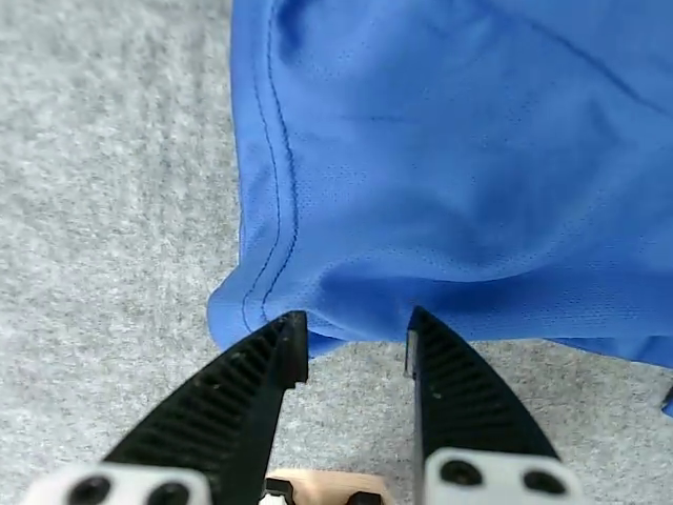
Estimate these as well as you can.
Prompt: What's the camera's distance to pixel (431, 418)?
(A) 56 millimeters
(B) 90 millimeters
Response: B

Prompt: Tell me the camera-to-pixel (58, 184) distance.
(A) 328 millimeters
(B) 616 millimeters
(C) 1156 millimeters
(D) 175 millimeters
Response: D

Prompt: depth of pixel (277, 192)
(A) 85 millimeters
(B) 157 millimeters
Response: B

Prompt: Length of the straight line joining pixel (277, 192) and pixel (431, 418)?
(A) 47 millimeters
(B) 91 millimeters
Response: B

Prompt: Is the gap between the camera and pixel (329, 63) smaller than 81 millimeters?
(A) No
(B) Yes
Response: A

